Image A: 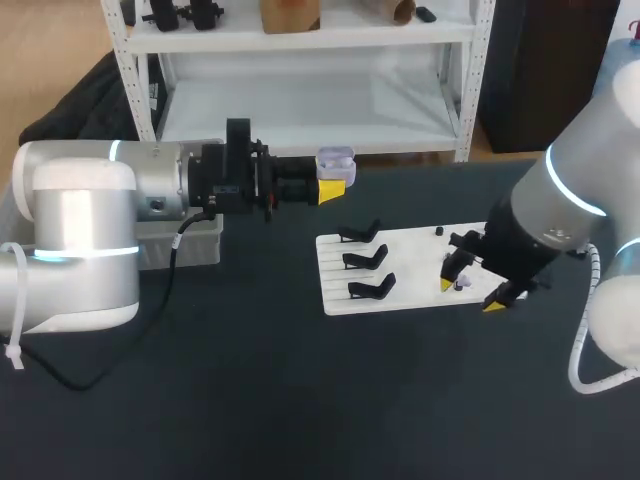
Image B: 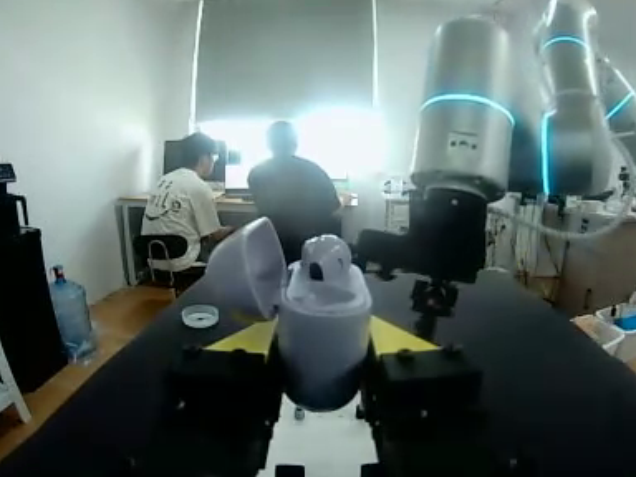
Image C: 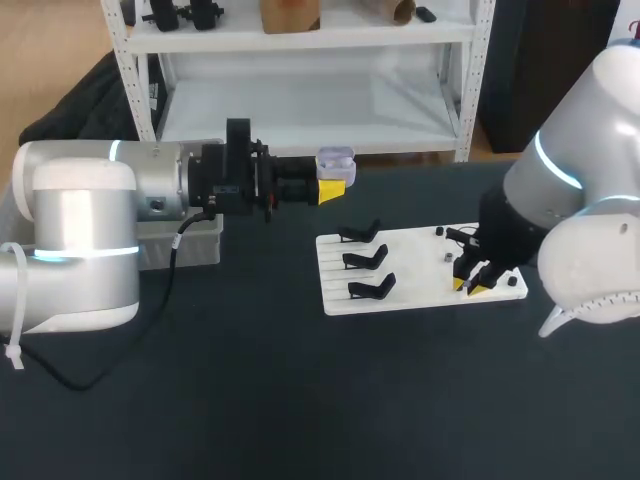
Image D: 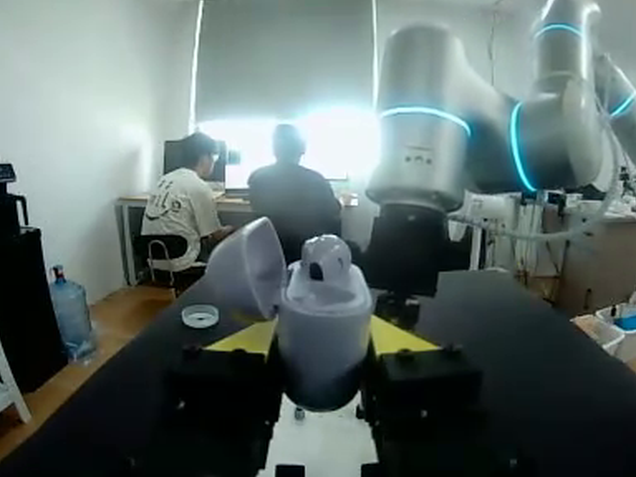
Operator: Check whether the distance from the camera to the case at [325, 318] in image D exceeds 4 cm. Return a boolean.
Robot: true
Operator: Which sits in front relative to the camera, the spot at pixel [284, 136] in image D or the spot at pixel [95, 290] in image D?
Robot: the spot at pixel [284, 136] in image D
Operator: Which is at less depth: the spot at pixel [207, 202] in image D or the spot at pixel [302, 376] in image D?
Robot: the spot at pixel [302, 376] in image D
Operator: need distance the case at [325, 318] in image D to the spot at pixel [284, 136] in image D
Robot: approximately 180.0 cm
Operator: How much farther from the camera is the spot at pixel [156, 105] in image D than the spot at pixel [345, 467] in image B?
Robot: 241.8 cm
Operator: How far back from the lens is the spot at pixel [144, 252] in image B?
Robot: approximately 172.6 cm
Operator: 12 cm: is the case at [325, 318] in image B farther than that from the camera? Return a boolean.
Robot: false
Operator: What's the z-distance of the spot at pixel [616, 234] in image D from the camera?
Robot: approximately 129.0 cm
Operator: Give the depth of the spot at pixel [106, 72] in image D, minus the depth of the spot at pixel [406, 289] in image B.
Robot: 127.4 cm
